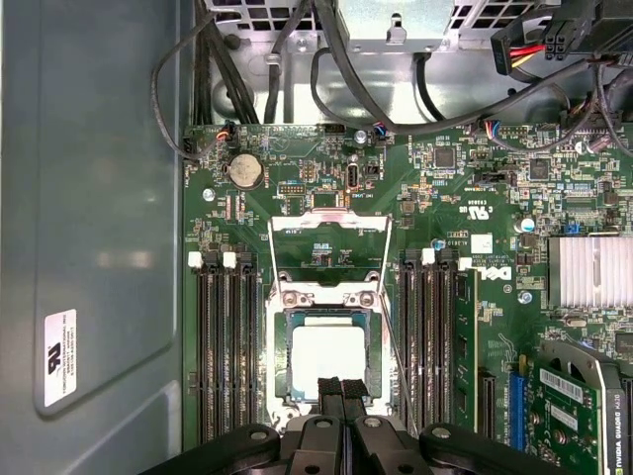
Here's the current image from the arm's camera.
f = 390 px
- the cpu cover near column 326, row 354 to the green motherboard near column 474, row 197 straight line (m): 0.131
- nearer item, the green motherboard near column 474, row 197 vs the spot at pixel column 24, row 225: spot at pixel column 24, row 225
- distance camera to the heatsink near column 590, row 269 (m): 0.227
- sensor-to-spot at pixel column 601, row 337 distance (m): 0.237
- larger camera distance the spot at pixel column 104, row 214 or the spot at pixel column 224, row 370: spot at pixel column 224, row 370
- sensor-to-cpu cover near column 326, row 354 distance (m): 0.232
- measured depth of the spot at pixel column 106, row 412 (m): 0.163
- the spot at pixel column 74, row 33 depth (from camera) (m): 0.144
